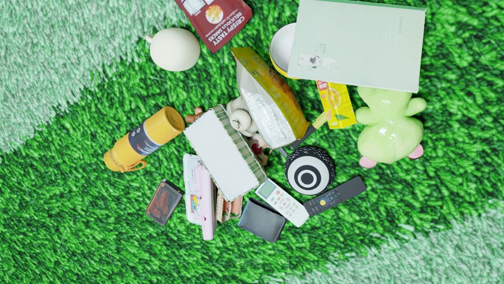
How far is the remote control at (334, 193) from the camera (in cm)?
86.1
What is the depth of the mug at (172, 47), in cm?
82.9
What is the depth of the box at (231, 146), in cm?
82.0
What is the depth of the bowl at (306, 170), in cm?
84.5
